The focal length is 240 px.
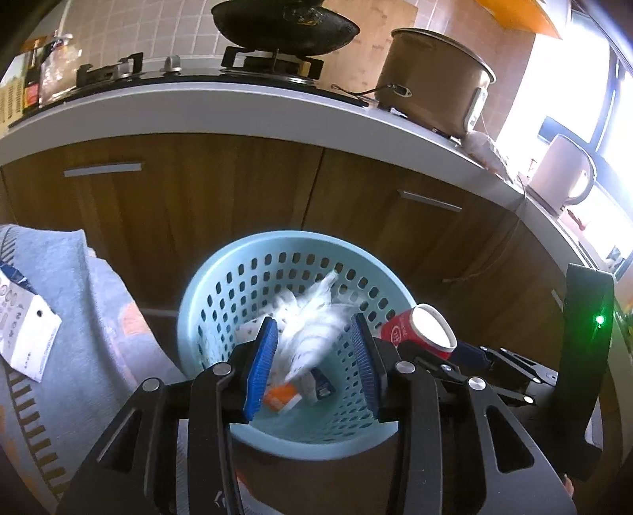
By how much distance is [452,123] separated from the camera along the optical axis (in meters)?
0.414

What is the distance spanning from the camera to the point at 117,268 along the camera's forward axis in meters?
0.331

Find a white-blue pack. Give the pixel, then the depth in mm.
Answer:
(318, 386), 382 mm

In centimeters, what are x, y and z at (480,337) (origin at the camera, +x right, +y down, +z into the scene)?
(40.4, 18.6, 48.3)

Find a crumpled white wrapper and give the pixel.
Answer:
[312,324]

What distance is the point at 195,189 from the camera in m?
0.278

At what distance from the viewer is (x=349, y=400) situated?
326 millimetres

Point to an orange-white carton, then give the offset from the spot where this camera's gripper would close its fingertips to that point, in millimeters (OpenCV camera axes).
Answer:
(282,398), offset (-58, 190, 225)

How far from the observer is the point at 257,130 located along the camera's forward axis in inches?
9.05

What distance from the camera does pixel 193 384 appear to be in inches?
2.59

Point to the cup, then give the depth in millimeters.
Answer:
(419, 329), 163 millimeters

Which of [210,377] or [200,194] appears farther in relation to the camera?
[200,194]

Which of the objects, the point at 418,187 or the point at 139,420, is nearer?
the point at 139,420

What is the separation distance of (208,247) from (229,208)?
82 millimetres

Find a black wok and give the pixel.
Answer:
(285, 23)

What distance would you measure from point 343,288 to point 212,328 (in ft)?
0.636

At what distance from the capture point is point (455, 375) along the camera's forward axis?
11.1 centimetres

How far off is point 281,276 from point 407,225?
0.231 metres

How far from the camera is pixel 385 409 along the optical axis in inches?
2.57

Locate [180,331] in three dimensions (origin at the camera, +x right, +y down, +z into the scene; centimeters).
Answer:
(-12.3, 6.2, 18.7)

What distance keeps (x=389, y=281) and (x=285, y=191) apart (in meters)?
0.182

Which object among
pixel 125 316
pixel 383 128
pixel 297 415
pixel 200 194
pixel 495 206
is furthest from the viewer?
pixel 495 206

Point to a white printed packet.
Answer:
(23, 329)
